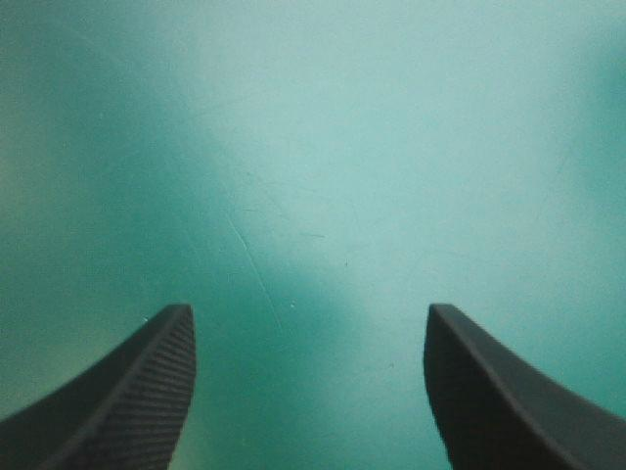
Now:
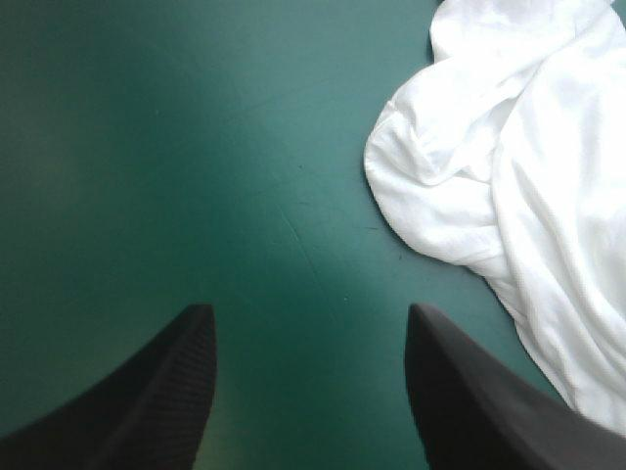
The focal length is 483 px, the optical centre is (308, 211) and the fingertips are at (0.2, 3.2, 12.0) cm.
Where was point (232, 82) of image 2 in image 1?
[179, 88]
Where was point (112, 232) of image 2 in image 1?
[51, 240]
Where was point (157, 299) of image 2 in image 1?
[99, 308]
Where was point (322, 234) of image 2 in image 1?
[269, 241]
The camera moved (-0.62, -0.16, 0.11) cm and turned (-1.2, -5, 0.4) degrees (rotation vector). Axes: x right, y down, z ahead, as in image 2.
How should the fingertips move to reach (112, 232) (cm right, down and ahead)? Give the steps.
Same point in image 1: (51, 240)
Lens distortion: small, but the parallax is too slight for a reliable depth
Depth ~ 30.3 cm
Right of the camera = (x - centre x) * depth / focal length = (112 - 308) * 30.3 / 483 = -12.3 cm
Down from the camera = (y - centre y) * depth / focal length = (232 - 211) * 30.3 / 483 = 1.3 cm
Offset = (right, down, depth) - fingertips = (-12.3, 1.3, 30.3) - (0.2, 3.2, 12.0) = (-12.5, -1.9, 18.3) cm
Between the fingers? no
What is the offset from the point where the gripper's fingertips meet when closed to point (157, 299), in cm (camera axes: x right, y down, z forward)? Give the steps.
Same point in image 1: (99, 308)
Lens distortion: small
Without the rotation = (99, 308) rotated by (1.2, 5, -0.4) degrees = (149, 296)
Disparity in x = 149 - 157 = -8 px, too small to triangulate
Depth ~ 29.6 cm
Right of the camera = (x - centre x) * depth / focal length = (157 - 308) * 29.6 / 483 = -9.3 cm
Down from the camera = (y - centre y) * depth / focal length = (299 - 211) * 29.6 / 483 = 5.4 cm
Offset = (right, down, depth) - fingertips = (-9.3, 5.4, 29.6) - (0.2, 3.2, 12.0) = (-9.5, 2.2, 17.6) cm
Between the fingers? no
